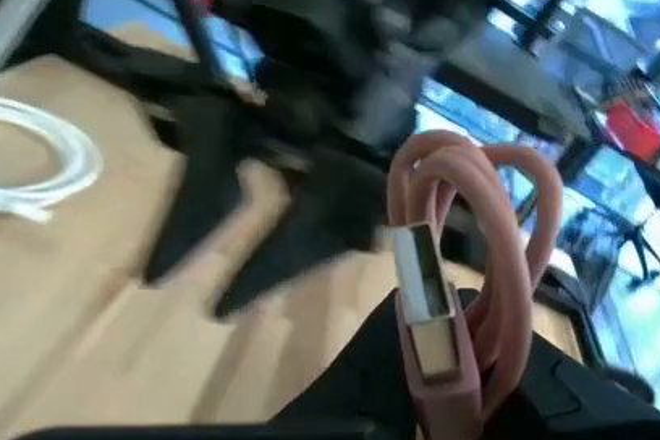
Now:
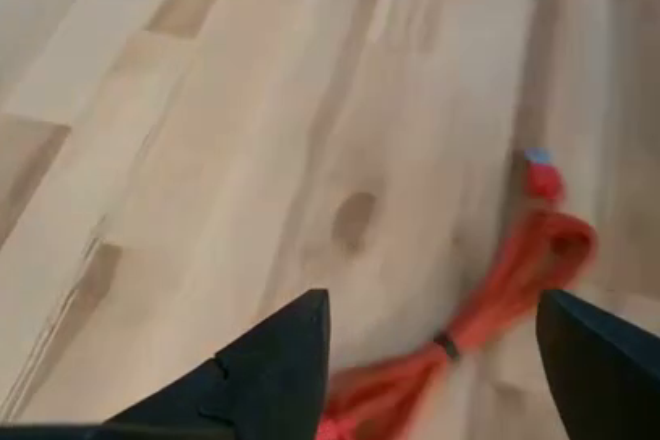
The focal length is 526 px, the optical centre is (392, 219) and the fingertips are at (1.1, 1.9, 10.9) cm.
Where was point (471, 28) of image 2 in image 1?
[165, 364]
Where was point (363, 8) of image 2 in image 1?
[81, 324]
